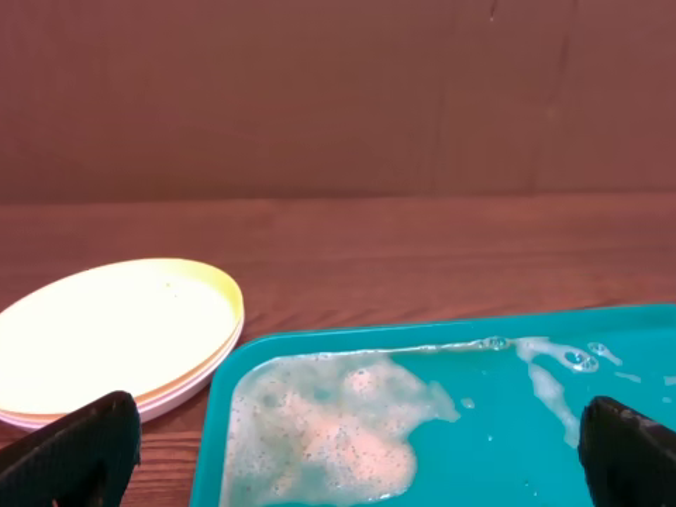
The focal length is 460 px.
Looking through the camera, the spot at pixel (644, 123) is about fifty-nine centimetres away.
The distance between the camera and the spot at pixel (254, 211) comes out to fifty-nine centimetres.
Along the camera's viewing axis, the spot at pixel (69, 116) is fifty-eight centimetres out.
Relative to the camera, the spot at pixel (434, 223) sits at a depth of fifty-six centimetres.
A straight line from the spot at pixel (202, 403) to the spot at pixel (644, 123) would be sixty-four centimetres long.
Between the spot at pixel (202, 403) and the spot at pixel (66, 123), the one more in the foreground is the spot at pixel (202, 403).
